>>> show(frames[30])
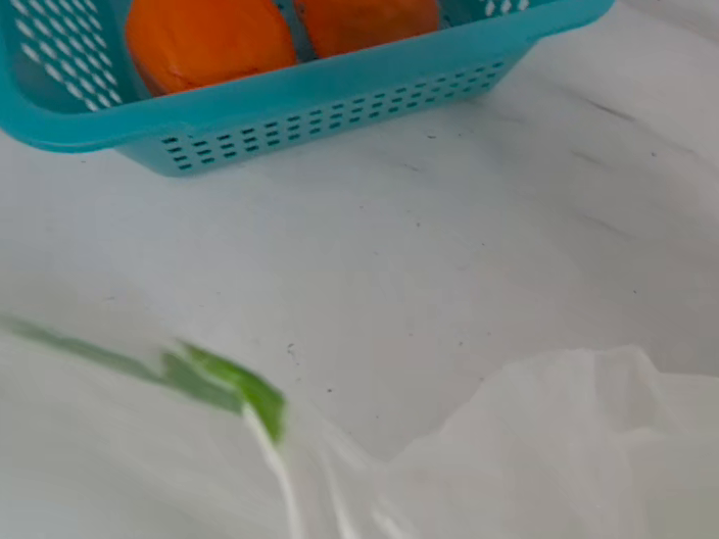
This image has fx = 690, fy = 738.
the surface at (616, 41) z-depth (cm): 40.1
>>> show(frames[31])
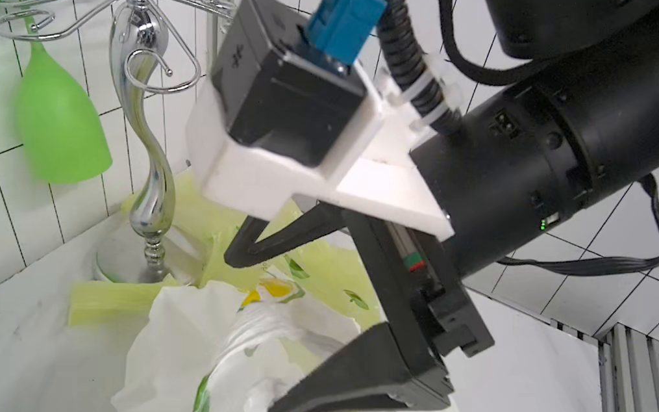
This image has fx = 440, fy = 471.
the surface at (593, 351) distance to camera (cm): 60.0
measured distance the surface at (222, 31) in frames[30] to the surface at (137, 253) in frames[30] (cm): 10.9
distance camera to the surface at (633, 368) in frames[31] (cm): 58.3
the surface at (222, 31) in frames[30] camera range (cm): 32.9
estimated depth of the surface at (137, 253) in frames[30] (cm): 36.6
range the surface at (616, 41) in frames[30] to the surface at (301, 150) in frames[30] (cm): 20.2
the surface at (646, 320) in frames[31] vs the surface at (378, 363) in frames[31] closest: surface at (378, 363) in frames[31]
